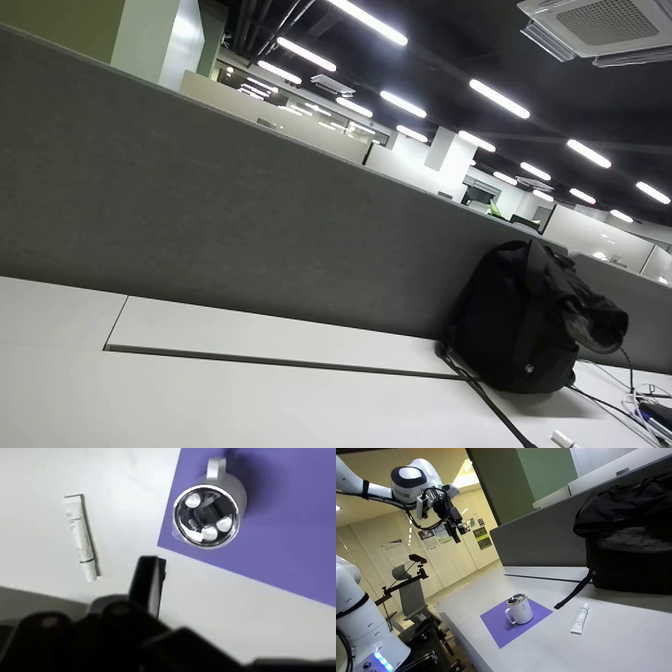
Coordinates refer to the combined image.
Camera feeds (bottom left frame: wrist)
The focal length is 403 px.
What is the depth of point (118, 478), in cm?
62.0
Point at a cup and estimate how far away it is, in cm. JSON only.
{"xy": [236, 490], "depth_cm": 52.1}
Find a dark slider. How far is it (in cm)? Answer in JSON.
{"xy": [214, 511], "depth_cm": 50.3}
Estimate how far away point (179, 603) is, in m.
0.664
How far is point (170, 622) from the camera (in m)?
0.680
